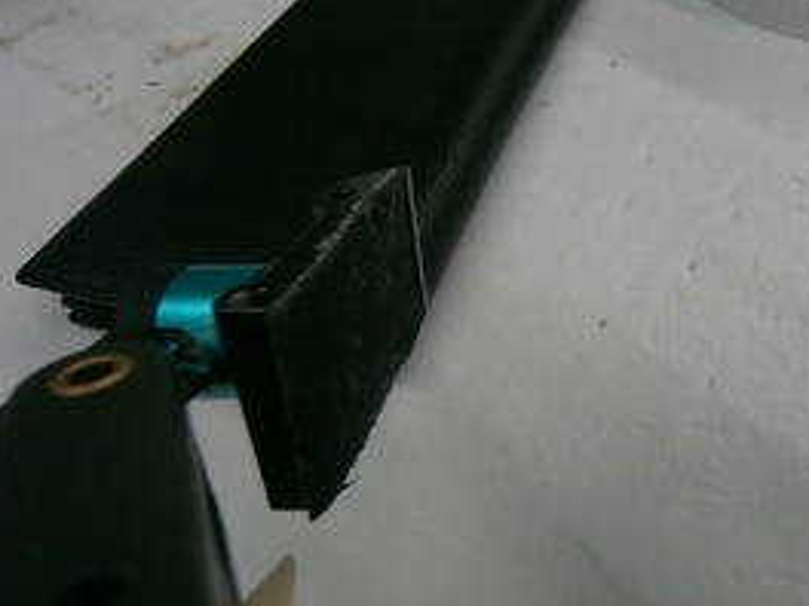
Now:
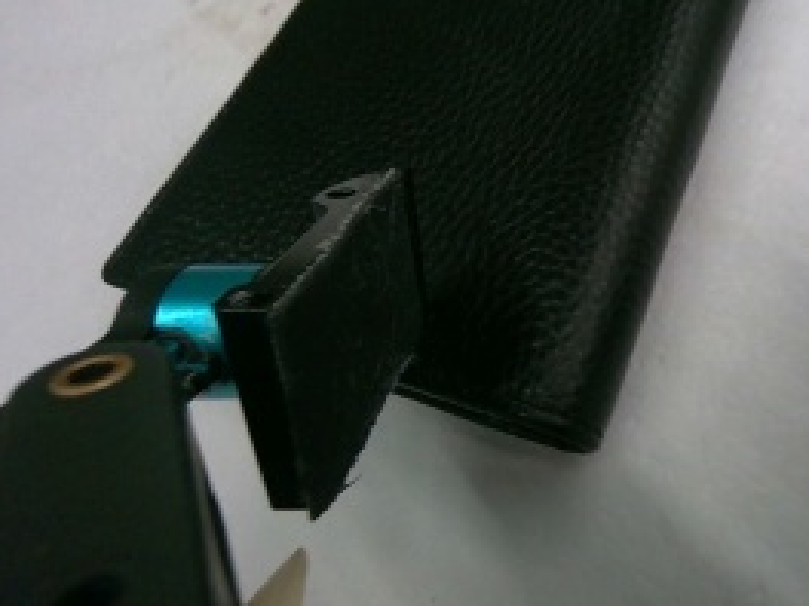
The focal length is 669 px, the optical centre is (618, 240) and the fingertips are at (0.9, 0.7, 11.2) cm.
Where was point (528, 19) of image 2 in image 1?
[369, 112]
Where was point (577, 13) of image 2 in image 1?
[403, 108]
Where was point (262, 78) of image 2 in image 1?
[162, 145]
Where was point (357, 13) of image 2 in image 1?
[241, 106]
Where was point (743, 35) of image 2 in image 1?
[523, 129]
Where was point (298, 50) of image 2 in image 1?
[193, 129]
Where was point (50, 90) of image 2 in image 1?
out of view
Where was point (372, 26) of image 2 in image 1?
[253, 114]
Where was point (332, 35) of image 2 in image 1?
[221, 120]
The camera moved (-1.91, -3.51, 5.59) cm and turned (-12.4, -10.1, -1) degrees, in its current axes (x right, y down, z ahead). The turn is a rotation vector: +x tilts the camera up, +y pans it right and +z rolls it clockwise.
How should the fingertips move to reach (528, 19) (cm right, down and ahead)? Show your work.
Match in image 1: (369, 112)
Lens distortion: small
Without the rotation = (369, 112) rotated by (12.4, 10.1, 1) degrees = (488, -40)
Parallax in y = -40 − 19 = -59 px
Pixels from centre = -40 − 240 = -280 px
Depth = (focal length × move down − pixels from centre × move ahead) ÷ parallax = (669 × (-3.51) − (-280) × 5.59) ÷ (-59) = (-2348.19 − (-1565.2)) ÷ (-59) = -782.99 ÷ (-59) = 13.3 cm
Right of the camera = (x − centre x) × depth ÷ focal length = (528 − 618) × 13.3 ÷ 669 = -1.8 cm
Down from the camera = (y − centre y) × depth ÷ focal length = (19 − 240) × 13.3 ÷ 669 = -4.4 cm
From the fingertips = (right, down, depth) − fingertips = (-1.8, -4.4, 13.3) − (0.9, 0.7, 11.2) = (-2.7, -5.1, 2.1) cm
Between the fingers? no
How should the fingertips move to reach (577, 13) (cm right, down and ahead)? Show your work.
Match in image 1: (403, 108)
Lens distortion: small
Without the rotation = (403, 108) rotated by (12.4, 10.1, 1) degrees = (521, -46)
Parallax in y = -46 − 13 = -59 px
Pixels from centre = -46 − 240 = -286 px
Depth = (focal length × move down − pixels from centre × move ahead) ÷ parallax = (669 × (-3.51) − (-286) × 5.59) ÷ (-59) = (-2348.19 − (-1598.74)) ÷ (-59) = -749.45 ÷ (-59) = 12.7 cm
Right of the camera = (x − centre x) × depth ÷ focal length = (577 − 618) × 12.7 ÷ 669 = -0.8 cm
Down from the camera = (y − centre y) × depth ÷ focal length = (13 − 240) × 12.7 ÷ 669 = -4.3 cm
From the fingertips = (right, down, depth) − fingertips = (-0.8, -4.3, 12.7) − (0.9, 0.7, 11.2) = (-1.7, -5.0, 1.5) cm
Between the fingers? no
